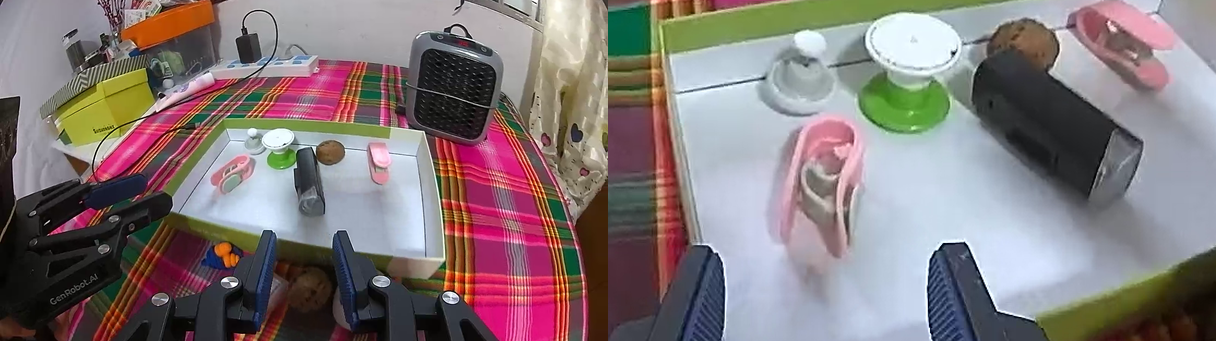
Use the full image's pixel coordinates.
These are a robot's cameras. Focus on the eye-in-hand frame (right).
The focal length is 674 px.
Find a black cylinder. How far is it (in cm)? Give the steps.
Location: (1055, 132)
Endpoints: (1026, 163), (1078, 94)
Apparent size = sqrt((1078 - 1026)^2 + (163 - 94)^2) = 86 px
Real size: about 3.0 cm
Depth = focal length * real size / apparent size = 674 * 3.0 / 86 = 23.5 cm
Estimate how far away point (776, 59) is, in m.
0.259
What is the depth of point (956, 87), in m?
0.262
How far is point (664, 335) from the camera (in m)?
0.091
